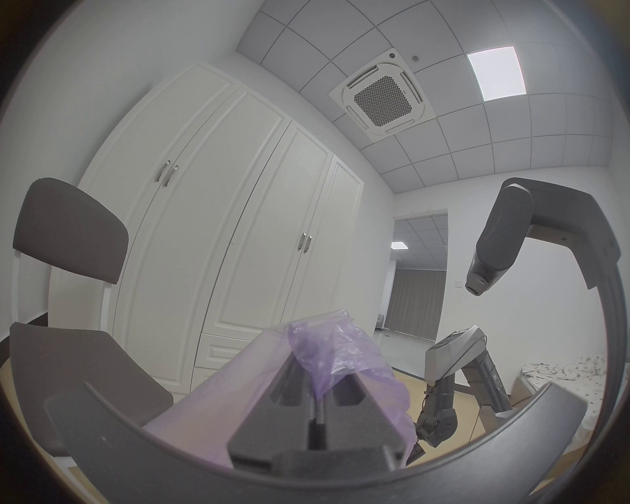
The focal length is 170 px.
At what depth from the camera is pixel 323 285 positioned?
1.108m

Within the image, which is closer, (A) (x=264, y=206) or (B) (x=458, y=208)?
(A) (x=264, y=206)

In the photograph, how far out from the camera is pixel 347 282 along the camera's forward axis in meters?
2.066

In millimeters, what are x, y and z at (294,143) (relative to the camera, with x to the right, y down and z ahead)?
(-132, -693, 960)

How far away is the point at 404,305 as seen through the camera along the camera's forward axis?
5606 mm

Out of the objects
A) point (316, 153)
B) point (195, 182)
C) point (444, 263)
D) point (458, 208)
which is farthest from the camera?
point (444, 263)

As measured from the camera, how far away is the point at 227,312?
2.393 feet

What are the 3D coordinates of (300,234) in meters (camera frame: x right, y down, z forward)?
(-0.084, -0.109, 0.998)

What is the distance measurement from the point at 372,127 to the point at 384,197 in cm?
121.2

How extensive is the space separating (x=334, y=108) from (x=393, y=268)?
566.0 cm

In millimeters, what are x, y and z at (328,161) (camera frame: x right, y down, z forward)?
(102, -660, 1144)

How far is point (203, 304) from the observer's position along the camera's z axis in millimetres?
661

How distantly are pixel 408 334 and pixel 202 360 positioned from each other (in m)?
6.437

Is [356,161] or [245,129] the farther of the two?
[356,161]

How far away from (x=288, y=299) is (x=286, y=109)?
6.305ft

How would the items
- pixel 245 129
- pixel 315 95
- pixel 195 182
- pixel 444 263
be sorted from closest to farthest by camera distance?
pixel 195 182, pixel 245 129, pixel 315 95, pixel 444 263

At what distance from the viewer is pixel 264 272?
33.80 inches

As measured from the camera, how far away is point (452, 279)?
1832 mm

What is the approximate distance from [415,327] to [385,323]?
117.0 cm

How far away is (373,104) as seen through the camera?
57.96 inches

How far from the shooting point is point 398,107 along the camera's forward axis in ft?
4.614

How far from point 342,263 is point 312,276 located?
273 millimetres

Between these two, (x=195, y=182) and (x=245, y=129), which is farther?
(x=245, y=129)
